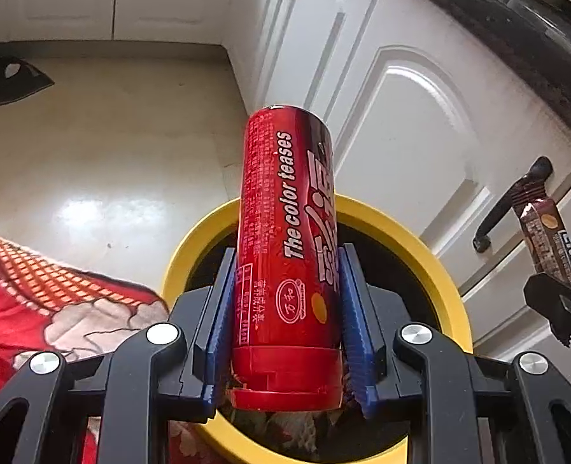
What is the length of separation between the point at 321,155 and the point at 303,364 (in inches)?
2.40

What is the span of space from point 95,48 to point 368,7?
1109mm

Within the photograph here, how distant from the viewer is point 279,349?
9.2 cm

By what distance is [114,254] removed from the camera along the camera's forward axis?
850 mm

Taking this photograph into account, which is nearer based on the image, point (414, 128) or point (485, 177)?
point (485, 177)

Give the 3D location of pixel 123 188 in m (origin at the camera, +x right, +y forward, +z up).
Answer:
(-0.422, 0.961, 0.103)

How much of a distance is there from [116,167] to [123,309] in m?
0.89

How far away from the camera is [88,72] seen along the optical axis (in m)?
1.18

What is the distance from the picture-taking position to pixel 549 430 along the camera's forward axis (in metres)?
0.05

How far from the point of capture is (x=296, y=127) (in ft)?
0.38

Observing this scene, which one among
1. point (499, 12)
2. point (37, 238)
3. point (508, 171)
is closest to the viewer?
point (499, 12)

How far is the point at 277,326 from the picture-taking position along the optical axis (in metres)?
0.09

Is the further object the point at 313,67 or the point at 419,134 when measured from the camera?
the point at 313,67

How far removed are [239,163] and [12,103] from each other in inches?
31.03

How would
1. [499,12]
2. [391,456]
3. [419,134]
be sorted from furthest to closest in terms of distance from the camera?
[419,134] > [499,12] > [391,456]

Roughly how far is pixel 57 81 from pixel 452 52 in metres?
1.27

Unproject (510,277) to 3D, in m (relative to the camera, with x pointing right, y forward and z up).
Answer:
(0.222, 0.345, -0.053)

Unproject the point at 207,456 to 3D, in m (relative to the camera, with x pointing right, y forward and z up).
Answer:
(-0.054, 0.244, -0.162)

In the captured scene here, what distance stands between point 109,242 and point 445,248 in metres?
0.74

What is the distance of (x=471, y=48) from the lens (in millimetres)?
351

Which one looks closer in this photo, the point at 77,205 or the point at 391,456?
the point at 391,456

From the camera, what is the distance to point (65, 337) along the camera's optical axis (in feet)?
0.61

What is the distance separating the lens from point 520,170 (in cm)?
32.3
